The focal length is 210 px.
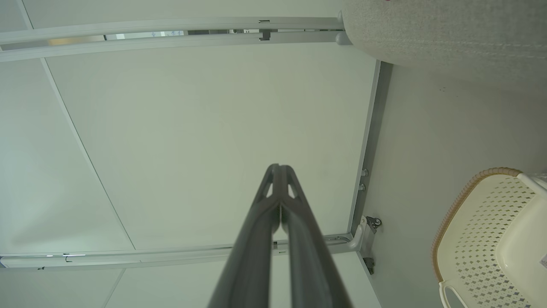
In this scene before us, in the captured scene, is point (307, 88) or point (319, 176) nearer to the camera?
point (307, 88)

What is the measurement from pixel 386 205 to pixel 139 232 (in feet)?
3.899

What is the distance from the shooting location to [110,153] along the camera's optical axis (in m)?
0.856

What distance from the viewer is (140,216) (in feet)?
3.316

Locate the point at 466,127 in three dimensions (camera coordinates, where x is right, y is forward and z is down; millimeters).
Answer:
(482, 505, -66)

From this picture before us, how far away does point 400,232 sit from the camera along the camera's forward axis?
80.6 cm

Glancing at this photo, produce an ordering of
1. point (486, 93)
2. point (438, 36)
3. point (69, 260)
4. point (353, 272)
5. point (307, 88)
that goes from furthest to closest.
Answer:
point (69, 260), point (353, 272), point (307, 88), point (486, 93), point (438, 36)

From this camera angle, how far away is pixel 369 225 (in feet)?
3.087

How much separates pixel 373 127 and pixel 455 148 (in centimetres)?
38.8

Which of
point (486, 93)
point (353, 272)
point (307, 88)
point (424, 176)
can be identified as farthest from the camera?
point (353, 272)

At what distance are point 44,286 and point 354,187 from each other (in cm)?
154.9

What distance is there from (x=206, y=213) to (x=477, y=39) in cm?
106.3

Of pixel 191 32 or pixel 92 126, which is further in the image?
pixel 92 126

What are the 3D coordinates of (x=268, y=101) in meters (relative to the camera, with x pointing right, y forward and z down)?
(-0.015, 0.804, -0.202)

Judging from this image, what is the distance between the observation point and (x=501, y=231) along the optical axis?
15.99 inches

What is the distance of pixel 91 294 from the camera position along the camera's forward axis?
892 millimetres

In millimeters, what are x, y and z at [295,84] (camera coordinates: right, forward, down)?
(84, 781, -260)

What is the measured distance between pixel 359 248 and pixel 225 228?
66.5 cm

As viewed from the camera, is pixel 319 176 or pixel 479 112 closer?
pixel 479 112

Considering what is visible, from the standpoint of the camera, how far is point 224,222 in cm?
105.7

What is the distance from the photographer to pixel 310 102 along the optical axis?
0.816 metres

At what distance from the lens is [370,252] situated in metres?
1.046

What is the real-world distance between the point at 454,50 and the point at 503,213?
0.397m
